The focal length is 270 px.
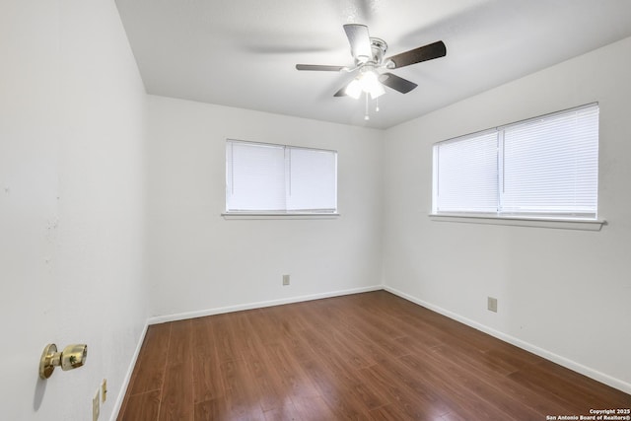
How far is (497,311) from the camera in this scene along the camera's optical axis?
2.60 meters

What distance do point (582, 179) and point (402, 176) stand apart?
1.87 m

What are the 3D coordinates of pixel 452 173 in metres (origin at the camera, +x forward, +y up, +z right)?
(3.16, 0.43, 1.57)

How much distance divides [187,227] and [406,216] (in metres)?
2.71

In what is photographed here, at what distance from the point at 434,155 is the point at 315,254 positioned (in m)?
1.93

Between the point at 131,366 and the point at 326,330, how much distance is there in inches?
64.5

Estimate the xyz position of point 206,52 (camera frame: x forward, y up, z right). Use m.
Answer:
(2.07, 1.19, -0.82)

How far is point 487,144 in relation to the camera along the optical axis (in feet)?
9.11

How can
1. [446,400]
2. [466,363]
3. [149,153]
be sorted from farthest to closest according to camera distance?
[149,153] > [466,363] > [446,400]

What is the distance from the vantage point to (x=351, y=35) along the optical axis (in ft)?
4.92

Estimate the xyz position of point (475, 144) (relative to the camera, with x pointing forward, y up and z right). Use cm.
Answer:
(290, 70, 169)

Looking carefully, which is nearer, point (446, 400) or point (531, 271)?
point (446, 400)

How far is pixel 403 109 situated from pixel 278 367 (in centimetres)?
295

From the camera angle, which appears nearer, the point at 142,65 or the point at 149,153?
the point at 142,65

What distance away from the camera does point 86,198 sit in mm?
1157

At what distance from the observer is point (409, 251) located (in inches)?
143

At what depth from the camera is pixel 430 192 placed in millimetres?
3338

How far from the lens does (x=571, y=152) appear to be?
2172 mm

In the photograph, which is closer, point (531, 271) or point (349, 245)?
point (531, 271)

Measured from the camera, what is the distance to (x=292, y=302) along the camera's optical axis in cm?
349

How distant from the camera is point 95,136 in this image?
1.26 m

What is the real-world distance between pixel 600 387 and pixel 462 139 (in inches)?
91.1

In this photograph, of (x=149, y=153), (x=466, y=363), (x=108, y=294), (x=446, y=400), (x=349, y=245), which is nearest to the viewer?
(x=108, y=294)
